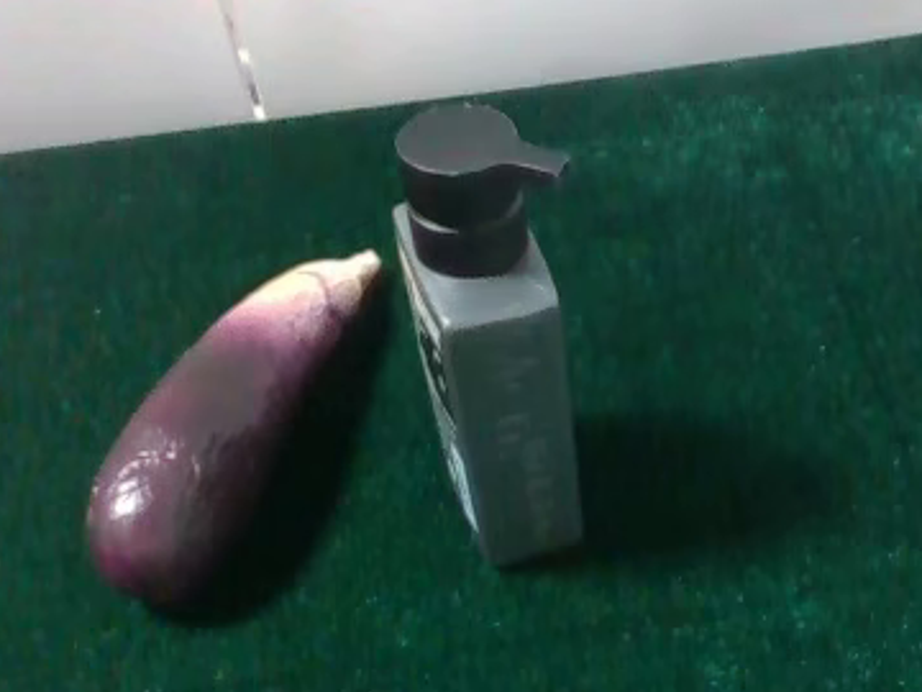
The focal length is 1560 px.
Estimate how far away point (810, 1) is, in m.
0.737
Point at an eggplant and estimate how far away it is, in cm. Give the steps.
Location: (224, 429)
Edges: (167, 373), (290, 446)
Size in the image = sqrt((290 - 167)^2 + (446 - 373)^2) = 143 px
True size ≈ 4.4 cm
Depth = focal length * true size / size in the image = 1560 * 4.4 / 143 = 48.0 cm
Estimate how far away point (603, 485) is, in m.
0.515
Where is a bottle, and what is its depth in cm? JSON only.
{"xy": [490, 378], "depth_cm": 43.0}
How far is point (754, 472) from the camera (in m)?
0.517
